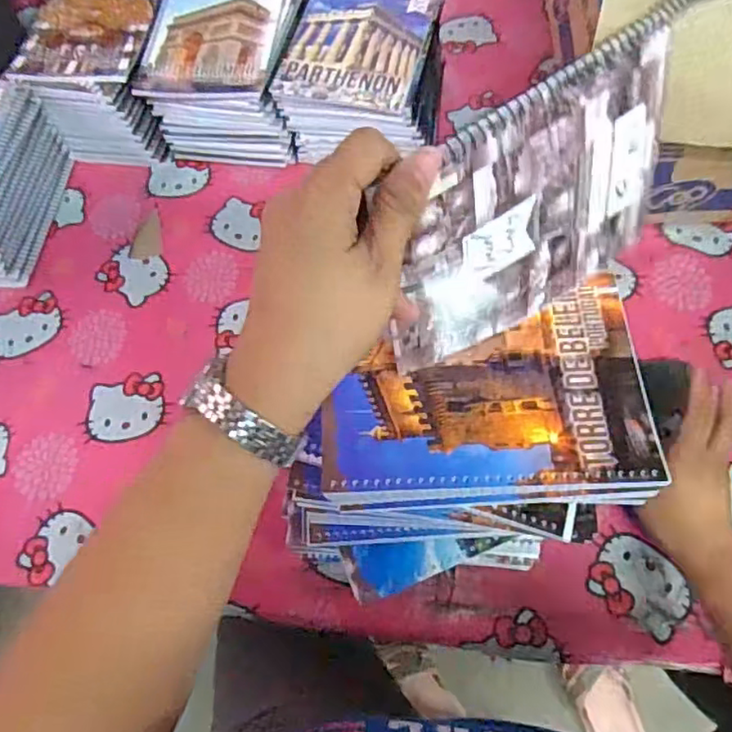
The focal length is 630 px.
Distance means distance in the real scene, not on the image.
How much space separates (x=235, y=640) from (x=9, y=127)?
0.599 m

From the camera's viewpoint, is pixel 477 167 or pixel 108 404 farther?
pixel 108 404

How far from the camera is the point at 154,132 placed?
2.499 ft

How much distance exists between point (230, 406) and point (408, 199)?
11.7cm

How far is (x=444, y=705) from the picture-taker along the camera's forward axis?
111.0cm

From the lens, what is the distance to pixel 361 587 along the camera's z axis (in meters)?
0.454

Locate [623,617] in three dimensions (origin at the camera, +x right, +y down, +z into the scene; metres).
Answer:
(0.215, 0.211, 0.533)

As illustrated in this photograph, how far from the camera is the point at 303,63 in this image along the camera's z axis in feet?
2.291

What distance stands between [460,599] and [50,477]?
41.0 centimetres

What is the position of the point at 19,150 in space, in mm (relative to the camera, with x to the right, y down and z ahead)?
(-389, -242, 702)

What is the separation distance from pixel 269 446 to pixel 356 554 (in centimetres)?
22.0

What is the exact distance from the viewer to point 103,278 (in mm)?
715

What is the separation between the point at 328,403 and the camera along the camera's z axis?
0.392 meters

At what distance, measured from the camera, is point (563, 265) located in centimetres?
39.9

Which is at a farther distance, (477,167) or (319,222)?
(477,167)

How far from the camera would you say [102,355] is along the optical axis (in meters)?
0.670

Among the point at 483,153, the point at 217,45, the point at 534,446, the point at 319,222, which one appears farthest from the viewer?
the point at 217,45

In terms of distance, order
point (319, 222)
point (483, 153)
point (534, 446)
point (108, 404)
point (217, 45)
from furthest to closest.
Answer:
point (217, 45) → point (108, 404) → point (534, 446) → point (483, 153) → point (319, 222)

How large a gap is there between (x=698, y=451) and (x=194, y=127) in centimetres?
63.9

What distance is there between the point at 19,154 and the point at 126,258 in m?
0.160

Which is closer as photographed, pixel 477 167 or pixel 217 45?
pixel 477 167

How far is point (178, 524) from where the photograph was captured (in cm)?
28.1

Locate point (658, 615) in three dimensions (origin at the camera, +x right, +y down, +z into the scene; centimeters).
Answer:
(24.7, 21.0, 53.7)
